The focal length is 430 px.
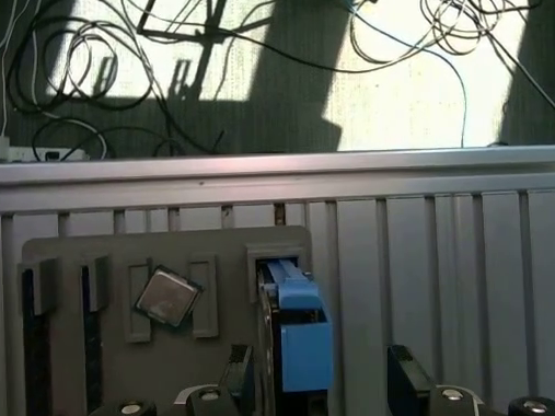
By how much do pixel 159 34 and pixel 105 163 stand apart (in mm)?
949

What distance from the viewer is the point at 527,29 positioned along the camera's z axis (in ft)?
3.887

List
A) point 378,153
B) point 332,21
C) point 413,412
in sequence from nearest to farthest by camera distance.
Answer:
point 413,412, point 378,153, point 332,21

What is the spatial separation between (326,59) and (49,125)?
2.471ft

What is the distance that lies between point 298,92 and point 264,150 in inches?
7.23

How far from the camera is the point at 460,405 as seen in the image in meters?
0.101

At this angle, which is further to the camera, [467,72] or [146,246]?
[467,72]

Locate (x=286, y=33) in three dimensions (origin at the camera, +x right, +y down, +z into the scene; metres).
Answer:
(0.024, -0.476, 1.163)

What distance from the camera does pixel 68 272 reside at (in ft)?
1.032

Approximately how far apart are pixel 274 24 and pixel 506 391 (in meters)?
1.062

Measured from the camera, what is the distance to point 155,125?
115.4 centimetres

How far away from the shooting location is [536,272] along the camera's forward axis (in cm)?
34.2

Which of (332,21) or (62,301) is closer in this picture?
(62,301)

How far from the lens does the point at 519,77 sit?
1190 mm

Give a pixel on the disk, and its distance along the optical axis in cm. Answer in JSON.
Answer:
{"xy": [299, 336], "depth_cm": 17.3}

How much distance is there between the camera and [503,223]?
1.117ft

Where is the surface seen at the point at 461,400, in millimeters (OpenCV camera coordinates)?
(45, 47, 104)

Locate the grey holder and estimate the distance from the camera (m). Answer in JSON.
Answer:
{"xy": [169, 255], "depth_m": 0.317}

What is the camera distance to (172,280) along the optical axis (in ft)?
1.013
